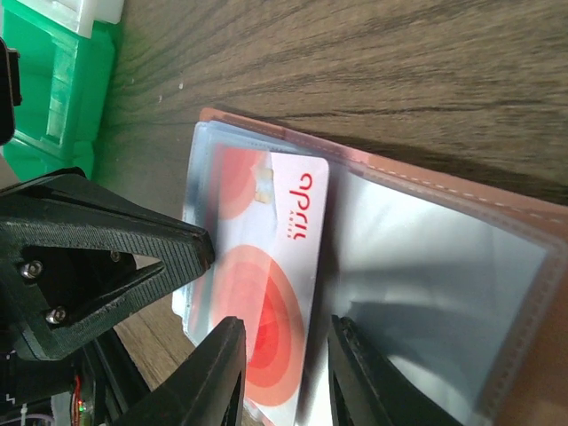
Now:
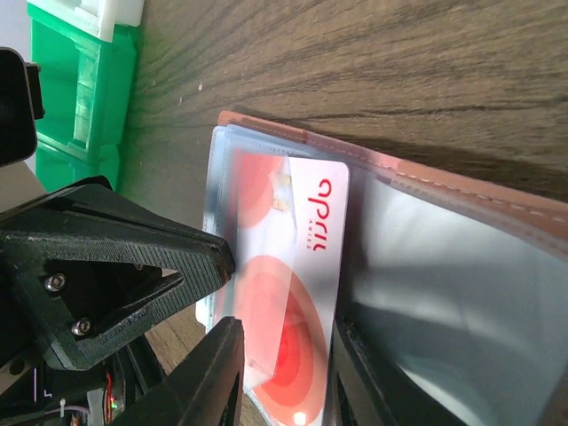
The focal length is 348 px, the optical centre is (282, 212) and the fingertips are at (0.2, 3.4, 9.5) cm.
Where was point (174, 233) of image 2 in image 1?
[156, 223]
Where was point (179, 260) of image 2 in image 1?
[161, 248]
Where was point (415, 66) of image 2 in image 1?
[382, 71]
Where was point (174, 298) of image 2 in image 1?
[154, 286]
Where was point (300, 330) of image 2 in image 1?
[278, 315]
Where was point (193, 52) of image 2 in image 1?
[174, 52]
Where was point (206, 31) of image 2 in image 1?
[188, 32]
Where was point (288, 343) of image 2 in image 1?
[267, 328]
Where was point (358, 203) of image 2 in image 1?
[334, 195]
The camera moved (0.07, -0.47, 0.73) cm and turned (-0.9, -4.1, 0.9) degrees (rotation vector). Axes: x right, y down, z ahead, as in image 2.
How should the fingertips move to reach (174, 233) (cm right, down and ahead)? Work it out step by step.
Match in image 1: (156, 223)
Lens distortion: small
Corrected for the turn = (156, 223) rotated by (0.9, 4.1, -0.9) degrees = (184, 219)
Disparity in y = 219 - 233 = -14 px
Pixels from centre = 219 - 212 = 7 px
Depth = (focal length * move down - pixels from centre * move ahead) / disparity = (348 * (-0.47) - 7 * 0.73) / (-14) = (-163.56 - 5.11) / (-14) = -168.67 / (-14) = 12.0 cm
Right of the camera = (x - centre x) * depth / focal length = (174 - 282) * 12.0 / 348 = -3.7 cm
Down from the camera = (y - centre y) * depth / focal length = (233 - 212) * 12.0 / 348 = 0.7 cm
From the fingertips = (right, down, depth) - fingertips = (-3.7, 0.7, 12.0) - (0.2, 3.4, 9.5) = (-3.9, -2.7, 2.5) cm
Between the fingers? no
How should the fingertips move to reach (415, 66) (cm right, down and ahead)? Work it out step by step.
Match in image 1: (382, 71)
Lens distortion: small
Corrected for the turn = (382, 71) rotated by (0.9, 4.1, -0.9) degrees = (408, 59)
Disparity in x = 408 - 415 = -7 px, too small to triangulate
Estimated depth: about 8.2 cm
Right of the camera = (x - centre x) * depth / focal length = (415 - 282) * 8.2 / 348 = 3.1 cm
Down from the camera = (y - centre y) * depth / focal length = (66 - 212) * 8.2 / 348 = -3.4 cm
From the fingertips = (right, down, depth) - fingertips = (3.1, -3.4, 8.2) - (0.2, 3.4, 9.5) = (2.9, -6.8, -1.3) cm
Between the fingers? no
